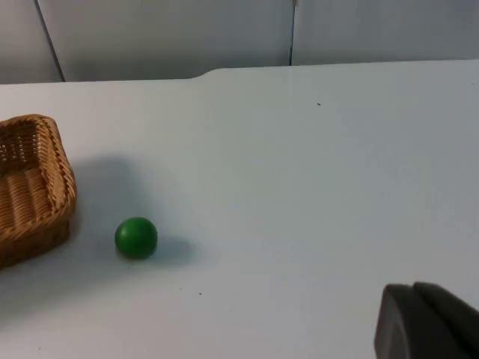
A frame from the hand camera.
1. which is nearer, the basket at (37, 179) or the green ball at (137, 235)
the green ball
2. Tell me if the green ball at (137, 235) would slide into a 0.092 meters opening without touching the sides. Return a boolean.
true
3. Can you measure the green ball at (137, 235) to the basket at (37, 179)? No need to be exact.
18 centimeters
